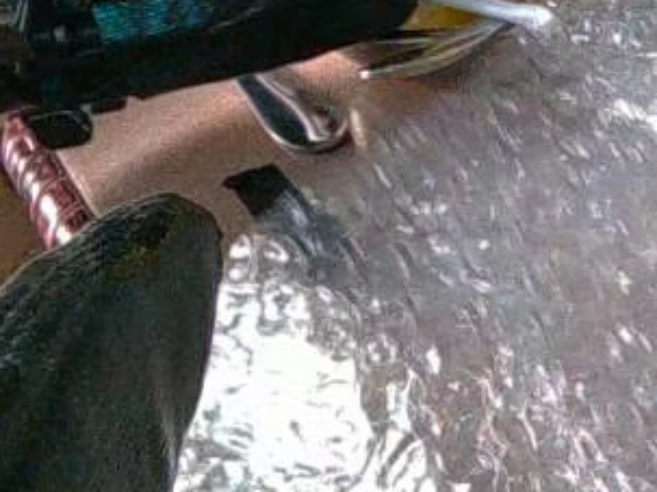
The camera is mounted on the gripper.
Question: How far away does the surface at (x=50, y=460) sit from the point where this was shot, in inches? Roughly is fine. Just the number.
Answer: 3

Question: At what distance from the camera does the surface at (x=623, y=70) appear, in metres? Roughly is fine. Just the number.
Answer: 0.17

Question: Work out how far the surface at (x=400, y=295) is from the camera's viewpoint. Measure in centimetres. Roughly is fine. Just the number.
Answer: 16

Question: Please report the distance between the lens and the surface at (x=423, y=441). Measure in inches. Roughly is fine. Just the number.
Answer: 5

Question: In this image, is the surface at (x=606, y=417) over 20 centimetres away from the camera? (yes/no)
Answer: no

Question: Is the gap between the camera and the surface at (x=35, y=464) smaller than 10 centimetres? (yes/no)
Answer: yes

